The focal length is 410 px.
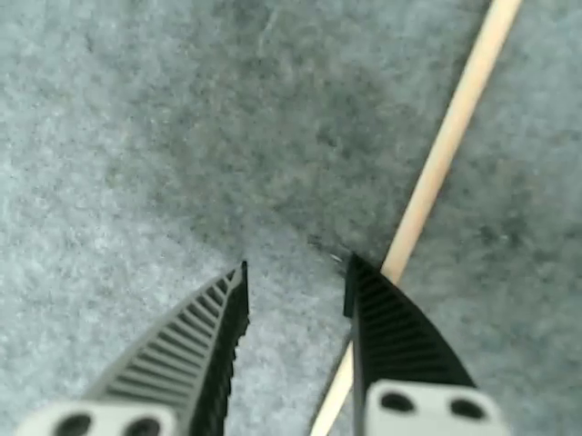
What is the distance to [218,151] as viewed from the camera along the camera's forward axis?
12.3 centimetres

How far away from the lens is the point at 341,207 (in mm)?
120

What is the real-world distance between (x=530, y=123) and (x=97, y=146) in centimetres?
12.5

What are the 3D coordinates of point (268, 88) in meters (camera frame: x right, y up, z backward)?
(-0.006, 0.036, -0.116)

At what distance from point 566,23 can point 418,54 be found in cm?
3.4

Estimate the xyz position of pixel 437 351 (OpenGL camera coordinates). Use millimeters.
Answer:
(32, -29, -89)

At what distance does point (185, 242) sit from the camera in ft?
0.44

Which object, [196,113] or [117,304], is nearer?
[196,113]

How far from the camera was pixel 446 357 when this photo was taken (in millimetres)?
87

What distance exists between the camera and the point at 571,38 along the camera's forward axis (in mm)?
98

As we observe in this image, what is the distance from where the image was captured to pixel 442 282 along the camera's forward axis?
11.9 centimetres

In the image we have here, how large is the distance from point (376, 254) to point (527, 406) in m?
0.07

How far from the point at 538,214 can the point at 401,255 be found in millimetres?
37

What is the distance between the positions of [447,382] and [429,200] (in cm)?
5.0

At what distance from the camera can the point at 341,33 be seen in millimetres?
108

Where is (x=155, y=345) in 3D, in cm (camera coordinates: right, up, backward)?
(-3.0, -2.8, -9.1)

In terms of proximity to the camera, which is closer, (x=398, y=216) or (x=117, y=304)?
(x=398, y=216)

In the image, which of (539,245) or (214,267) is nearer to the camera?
(539,245)

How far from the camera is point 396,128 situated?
11.1cm

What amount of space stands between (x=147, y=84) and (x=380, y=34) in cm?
6.8

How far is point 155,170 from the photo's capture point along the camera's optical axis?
129mm
